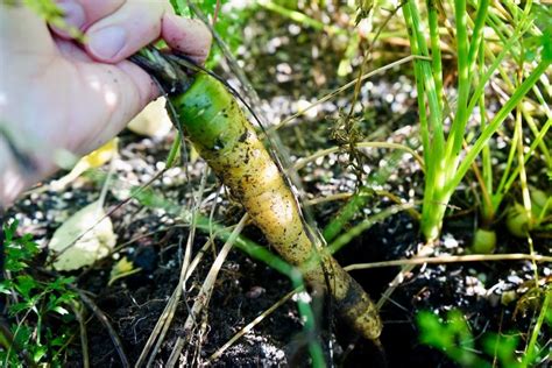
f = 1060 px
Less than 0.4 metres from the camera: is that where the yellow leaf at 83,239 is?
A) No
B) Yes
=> A) No
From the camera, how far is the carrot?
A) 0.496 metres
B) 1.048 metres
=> A) 0.496 metres
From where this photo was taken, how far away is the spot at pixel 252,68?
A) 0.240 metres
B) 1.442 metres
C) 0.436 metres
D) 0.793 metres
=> D) 0.793 metres
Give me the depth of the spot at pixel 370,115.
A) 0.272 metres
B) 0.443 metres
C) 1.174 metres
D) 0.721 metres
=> D) 0.721 metres
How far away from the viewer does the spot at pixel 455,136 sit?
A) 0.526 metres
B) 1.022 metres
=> A) 0.526 metres
